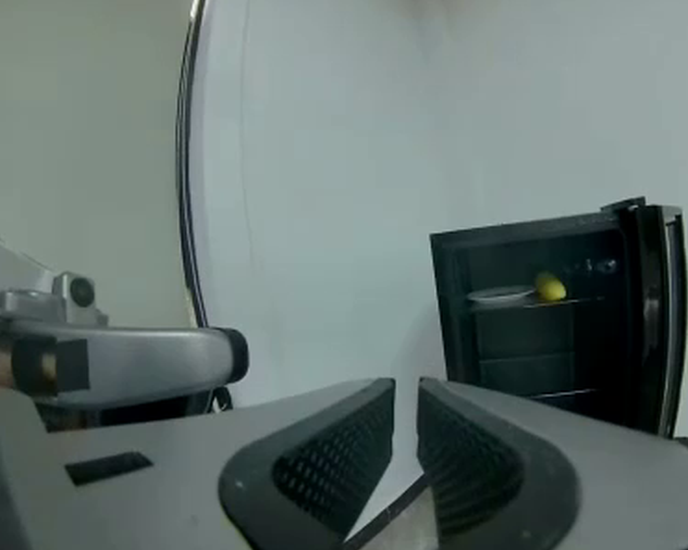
Q: camera to point (431, 332) distance pls
Use metres. Round it.
A: 1.10
Q: Distance of point (466, 86) from the lens? Use metres. Round it.
A: 1.02
Q: camera distance: point (320, 237) less than the white plate? Yes or no?
A: No
